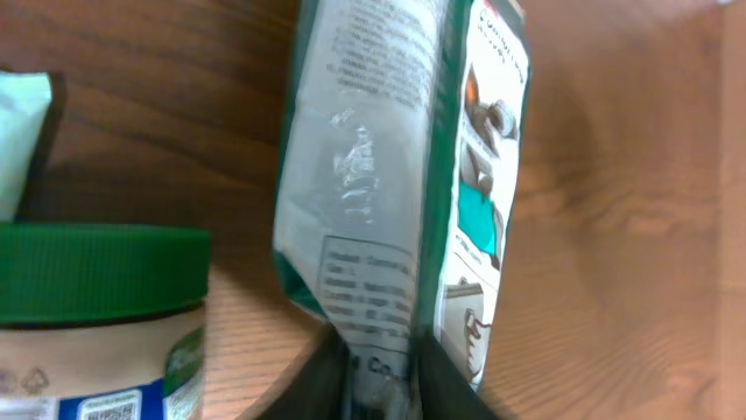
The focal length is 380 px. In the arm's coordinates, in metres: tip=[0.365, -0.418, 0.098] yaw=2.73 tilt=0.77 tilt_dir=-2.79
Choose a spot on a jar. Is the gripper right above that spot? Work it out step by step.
Jar: at (105, 284)
Going straight down, the gripper lands at: (371, 344)
Error right in the picture ≈ -0.056 m
Error up in the picture ≈ 0.014 m
Picture right, in the arm's axes = (cos(yaw), sin(yaw)) = (cos(2.73), sin(2.73)) = (-0.916, 0.400)
Picture up, in the arm's axes = (-sin(yaw), cos(yaw)) = (-0.400, -0.916)
Move = error right × picture right + error up × picture up = -0.056 × (-0.916, 0.400) + 0.014 × (-0.400, -0.916) = (0.046, -0.035) m
Target = tip + move = (0.365, -0.418) + (0.046, -0.035) = (0.411, -0.453) m
Length of the move = √(0.046² + (-0.035)²) = 0.058 m
Lined up (within 0.02 m)? 0.058 ≥ 0.02, so no
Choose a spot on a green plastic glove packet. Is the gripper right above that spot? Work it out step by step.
Green plastic glove packet: at (25, 88)
Going straight down, the gripper lands at: (371, 344)
Error right in the picture ≈ -0.081 m
Error up in the picture ≈ 0.076 m
Picture right, in the arm's axes = (cos(yaw), sin(yaw)) = (cos(2.73), sin(2.73)) = (-0.916, 0.400)
Picture up, in the arm's axes = (-sin(yaw), cos(yaw)) = (-0.400, -0.916)
Move = error right × picture right + error up × picture up = -0.081 × (-0.916, 0.400) + 0.076 × (-0.400, -0.916) = (0.044, -0.102) m
Target = tip + move = (0.365, -0.418) + (0.044, -0.102) = (0.409, -0.520) m
Length of the move = √(0.044² + (-0.102)²) = 0.111 m
Lined up (within 0.02 m)? 0.111 ≥ 0.02, so no
